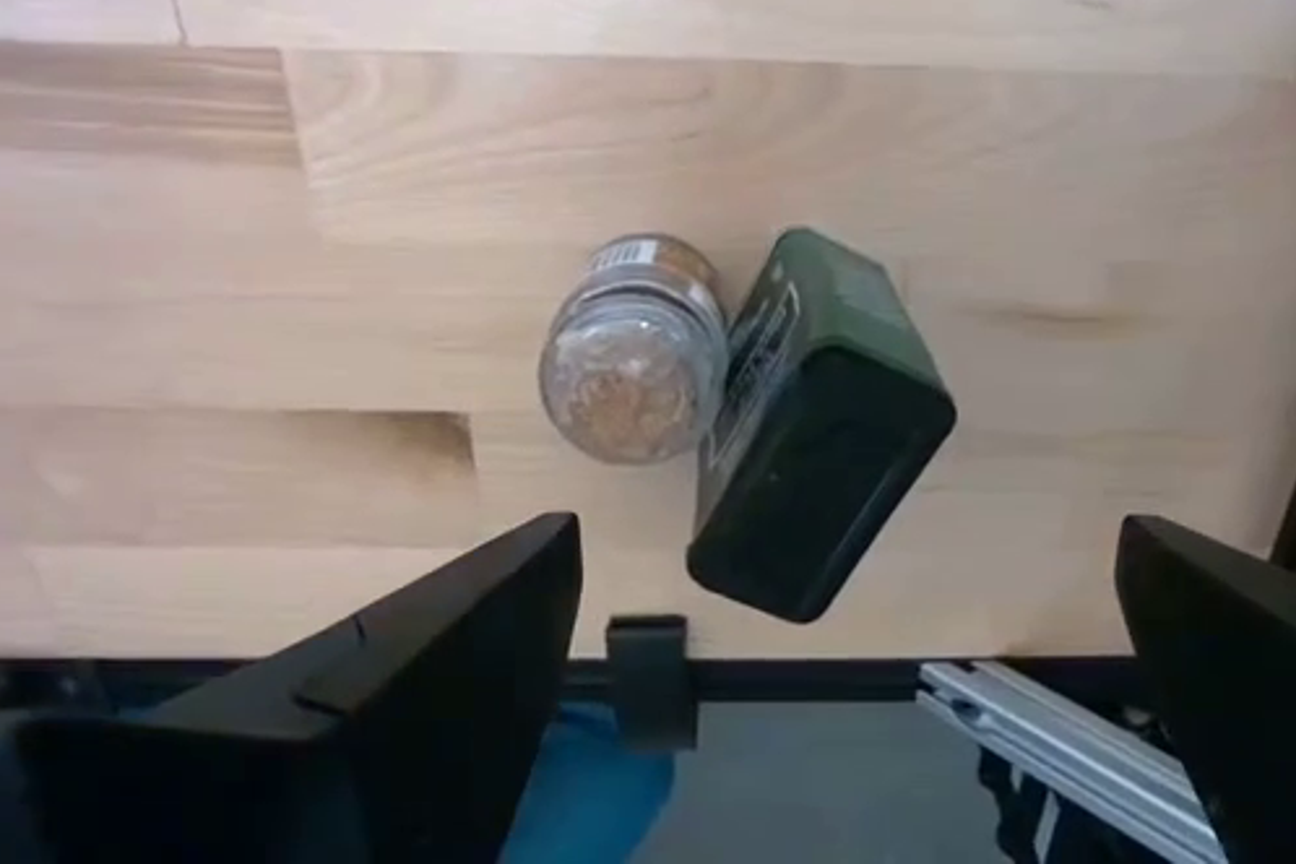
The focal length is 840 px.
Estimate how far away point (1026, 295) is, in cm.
22.4
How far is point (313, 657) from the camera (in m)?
0.066
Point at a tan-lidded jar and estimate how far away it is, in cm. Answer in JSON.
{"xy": [636, 355], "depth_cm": 17.0}
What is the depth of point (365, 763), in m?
0.060
